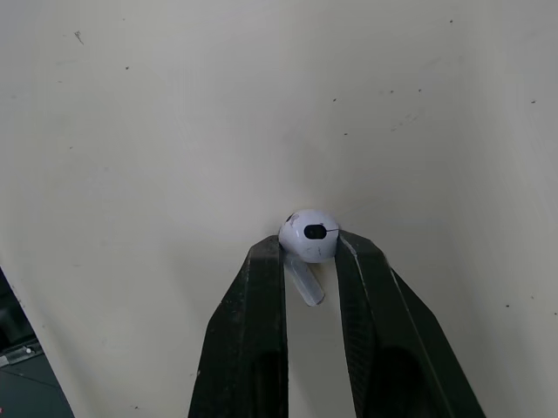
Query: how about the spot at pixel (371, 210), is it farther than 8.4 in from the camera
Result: no
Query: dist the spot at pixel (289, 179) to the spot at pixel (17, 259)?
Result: 3.7 in
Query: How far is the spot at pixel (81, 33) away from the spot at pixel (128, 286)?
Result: 3.1 in
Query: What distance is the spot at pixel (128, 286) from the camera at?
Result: 4.4 in
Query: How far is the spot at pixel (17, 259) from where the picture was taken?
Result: 4.5 in
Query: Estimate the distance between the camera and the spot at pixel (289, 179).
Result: 4.0 in
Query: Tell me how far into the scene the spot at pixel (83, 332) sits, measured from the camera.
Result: 4.6 in
